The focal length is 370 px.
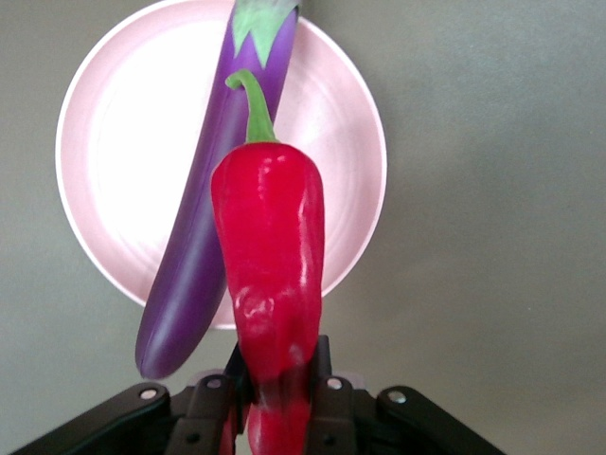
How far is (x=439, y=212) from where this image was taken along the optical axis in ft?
0.831

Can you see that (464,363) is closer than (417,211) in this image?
No

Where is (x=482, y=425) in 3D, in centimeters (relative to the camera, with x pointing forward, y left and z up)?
(28.3, -13.7, -15.1)

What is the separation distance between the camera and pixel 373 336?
0.269m

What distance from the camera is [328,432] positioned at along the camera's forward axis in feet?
0.289

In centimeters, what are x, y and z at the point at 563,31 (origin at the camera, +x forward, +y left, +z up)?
(23.4, -16.6, 12.8)

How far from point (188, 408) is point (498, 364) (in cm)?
25.2

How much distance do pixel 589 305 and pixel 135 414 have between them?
305 millimetres

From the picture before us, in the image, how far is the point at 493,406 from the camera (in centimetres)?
28.0

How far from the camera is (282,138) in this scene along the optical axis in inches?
9.25

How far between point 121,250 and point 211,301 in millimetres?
78

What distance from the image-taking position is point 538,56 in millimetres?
237

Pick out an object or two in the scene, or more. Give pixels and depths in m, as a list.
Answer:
- red chili pepper (272, 275): 0.131 m
- plate (124, 171): 0.237 m

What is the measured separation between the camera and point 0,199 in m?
0.247

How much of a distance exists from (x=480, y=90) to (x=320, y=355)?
0.204 m

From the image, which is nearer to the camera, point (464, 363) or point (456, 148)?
point (456, 148)

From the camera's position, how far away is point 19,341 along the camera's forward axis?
0.265 m
